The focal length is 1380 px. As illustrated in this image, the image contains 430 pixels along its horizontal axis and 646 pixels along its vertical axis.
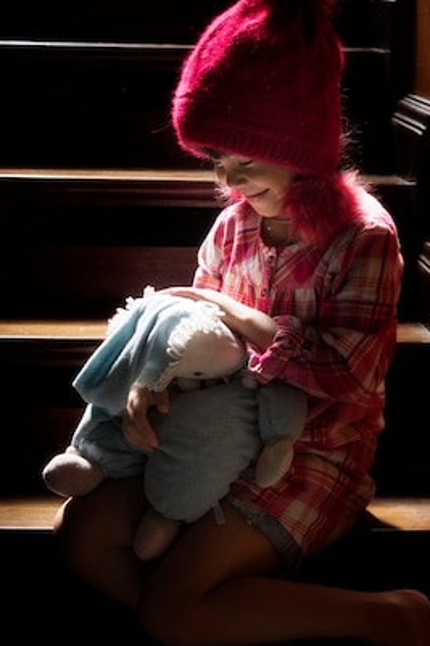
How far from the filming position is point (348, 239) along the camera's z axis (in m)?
1.85

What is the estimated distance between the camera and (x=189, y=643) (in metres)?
1.81

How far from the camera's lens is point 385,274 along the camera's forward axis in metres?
1.83

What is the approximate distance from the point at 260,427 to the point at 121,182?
27.2 inches

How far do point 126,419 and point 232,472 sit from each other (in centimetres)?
16

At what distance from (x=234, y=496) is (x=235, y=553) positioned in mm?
76

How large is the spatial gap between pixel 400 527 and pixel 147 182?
29.2 inches

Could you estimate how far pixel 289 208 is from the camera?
1854 mm

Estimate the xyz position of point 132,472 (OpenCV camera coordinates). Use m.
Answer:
(-0.11, 0.21, 1.90)

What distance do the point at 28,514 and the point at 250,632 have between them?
423mm

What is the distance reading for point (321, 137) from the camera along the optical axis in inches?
71.7

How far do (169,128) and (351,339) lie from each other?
0.91m

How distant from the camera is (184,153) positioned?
8.45 ft

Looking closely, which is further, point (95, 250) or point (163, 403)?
point (95, 250)

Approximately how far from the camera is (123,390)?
6.08 feet

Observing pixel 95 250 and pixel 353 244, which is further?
pixel 95 250

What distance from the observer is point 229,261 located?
201 centimetres

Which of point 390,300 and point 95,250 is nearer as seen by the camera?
point 390,300

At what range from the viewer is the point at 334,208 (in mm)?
1845

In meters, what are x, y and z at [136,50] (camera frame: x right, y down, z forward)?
(-0.15, -0.50, 2.56)

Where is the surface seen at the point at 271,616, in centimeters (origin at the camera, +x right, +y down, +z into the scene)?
(7, 39, 182)
